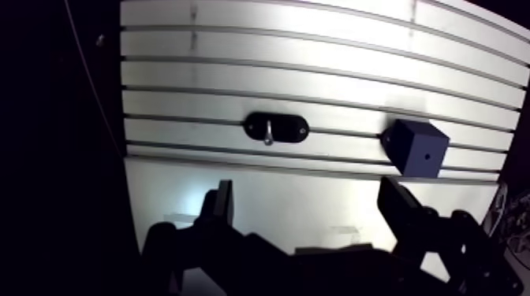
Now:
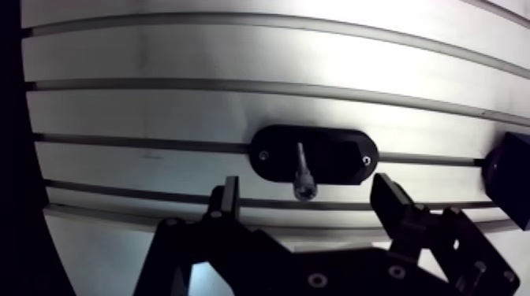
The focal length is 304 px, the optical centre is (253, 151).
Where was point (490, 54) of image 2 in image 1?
[382, 75]
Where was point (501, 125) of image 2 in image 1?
[391, 114]
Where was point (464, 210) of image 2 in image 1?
[373, 166]
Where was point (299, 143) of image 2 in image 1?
[268, 120]
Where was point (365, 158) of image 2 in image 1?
[302, 129]
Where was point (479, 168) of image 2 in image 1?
[378, 139]
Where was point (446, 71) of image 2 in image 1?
[350, 85]
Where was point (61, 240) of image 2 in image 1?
[131, 177]
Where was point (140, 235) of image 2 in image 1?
[184, 170]
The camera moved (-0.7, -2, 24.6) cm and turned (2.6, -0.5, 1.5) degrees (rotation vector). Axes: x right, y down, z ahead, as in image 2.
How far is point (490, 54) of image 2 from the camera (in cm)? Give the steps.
Same point in image 1: (382, 75)
Lens distortion: too large to triangulate
Depth ≈ 19.9 cm
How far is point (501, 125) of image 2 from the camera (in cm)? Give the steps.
Same point in image 1: (391, 114)
Lens distortion: too large to triangulate
Depth ≈ 22.5 cm
